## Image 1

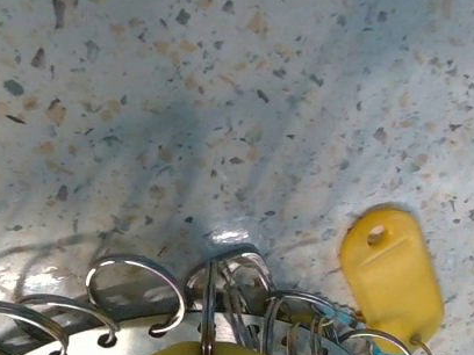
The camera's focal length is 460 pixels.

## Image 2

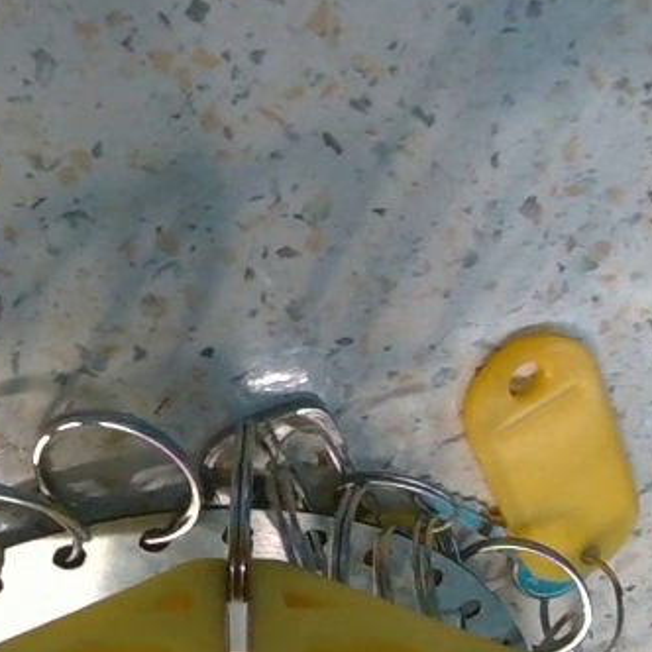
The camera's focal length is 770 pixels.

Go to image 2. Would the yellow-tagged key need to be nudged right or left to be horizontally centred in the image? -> left
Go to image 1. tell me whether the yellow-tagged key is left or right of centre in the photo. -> right
